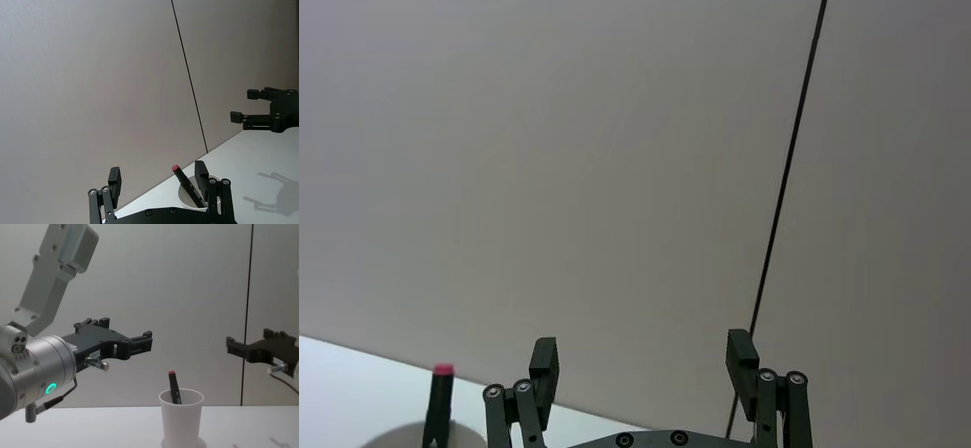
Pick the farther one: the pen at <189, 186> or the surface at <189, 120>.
The surface at <189, 120> is farther.

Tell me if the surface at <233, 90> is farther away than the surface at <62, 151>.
Yes.

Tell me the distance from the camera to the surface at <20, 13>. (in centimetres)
Approximately 37.1 centimeters.

